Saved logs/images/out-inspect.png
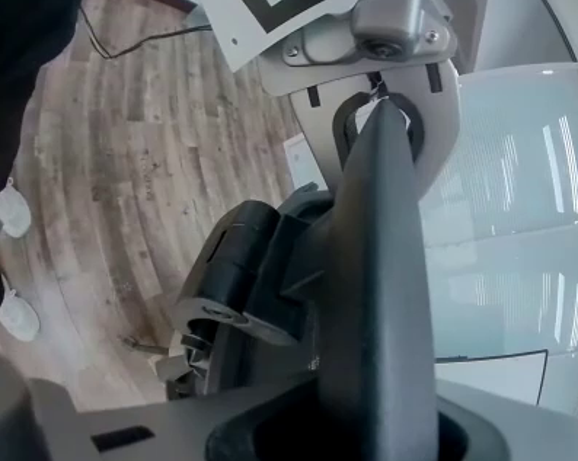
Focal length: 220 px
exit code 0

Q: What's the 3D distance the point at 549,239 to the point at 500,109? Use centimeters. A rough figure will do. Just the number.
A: 91
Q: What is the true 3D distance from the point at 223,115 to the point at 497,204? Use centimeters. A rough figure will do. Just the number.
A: 183
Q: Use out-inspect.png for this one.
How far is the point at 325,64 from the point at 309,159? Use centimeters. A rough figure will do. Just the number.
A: 167
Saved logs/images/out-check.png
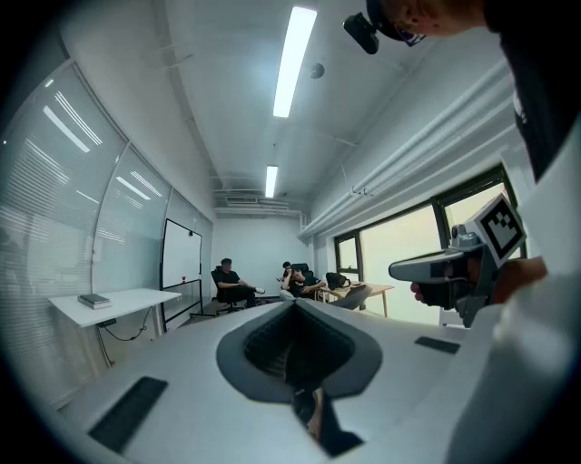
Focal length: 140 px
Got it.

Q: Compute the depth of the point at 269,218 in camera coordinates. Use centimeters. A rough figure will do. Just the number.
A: 419
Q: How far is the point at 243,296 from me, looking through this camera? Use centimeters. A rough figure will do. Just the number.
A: 245
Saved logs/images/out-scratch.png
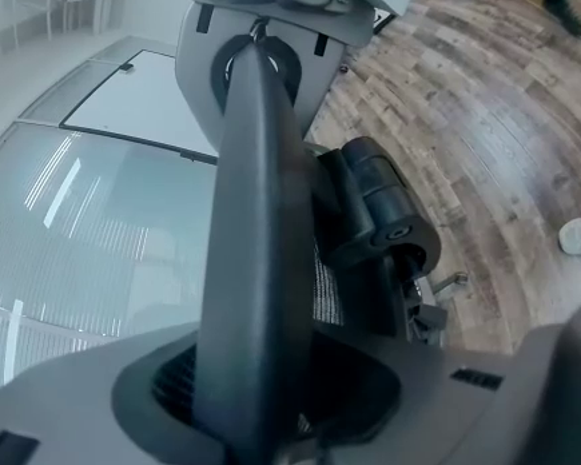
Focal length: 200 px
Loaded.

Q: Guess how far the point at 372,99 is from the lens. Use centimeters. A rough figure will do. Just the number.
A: 126
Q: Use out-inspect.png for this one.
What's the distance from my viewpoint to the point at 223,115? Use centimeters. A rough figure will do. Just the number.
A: 140
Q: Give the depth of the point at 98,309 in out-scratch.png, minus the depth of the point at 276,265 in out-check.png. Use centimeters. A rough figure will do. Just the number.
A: -328
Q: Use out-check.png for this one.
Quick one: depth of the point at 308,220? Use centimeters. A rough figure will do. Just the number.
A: 407
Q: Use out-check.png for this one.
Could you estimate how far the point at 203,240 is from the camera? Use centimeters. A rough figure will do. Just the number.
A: 306
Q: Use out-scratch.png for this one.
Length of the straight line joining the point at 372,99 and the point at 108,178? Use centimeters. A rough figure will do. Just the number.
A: 172
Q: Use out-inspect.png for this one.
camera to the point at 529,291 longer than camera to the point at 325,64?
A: yes
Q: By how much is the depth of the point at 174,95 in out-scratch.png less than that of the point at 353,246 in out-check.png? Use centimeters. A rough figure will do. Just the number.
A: 218
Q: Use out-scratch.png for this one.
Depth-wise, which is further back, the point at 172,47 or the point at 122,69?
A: point at 172,47
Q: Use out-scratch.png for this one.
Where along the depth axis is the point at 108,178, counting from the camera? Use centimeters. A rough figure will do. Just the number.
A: 71
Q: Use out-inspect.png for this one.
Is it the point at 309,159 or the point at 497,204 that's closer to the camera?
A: point at 497,204
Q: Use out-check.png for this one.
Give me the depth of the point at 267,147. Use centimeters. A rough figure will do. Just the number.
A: 237
